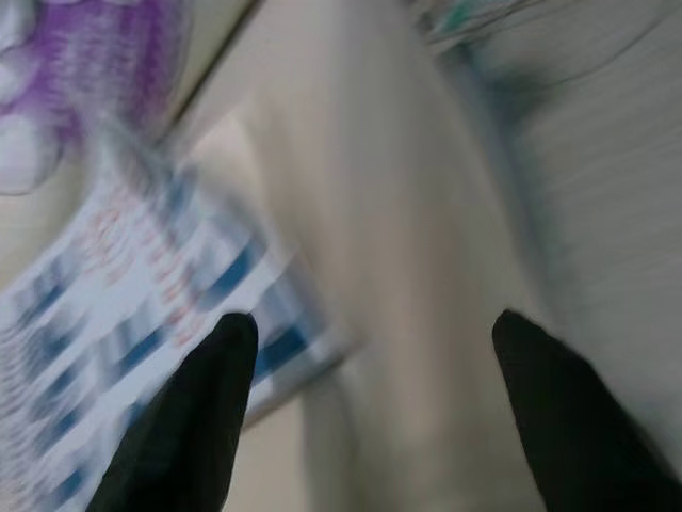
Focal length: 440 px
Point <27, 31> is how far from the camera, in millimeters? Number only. 252
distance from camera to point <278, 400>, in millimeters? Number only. 132
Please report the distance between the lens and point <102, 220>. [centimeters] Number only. 20.9
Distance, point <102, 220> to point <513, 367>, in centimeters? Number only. 19.6
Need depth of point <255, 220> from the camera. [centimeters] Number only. 16.9
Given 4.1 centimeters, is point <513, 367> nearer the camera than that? No.
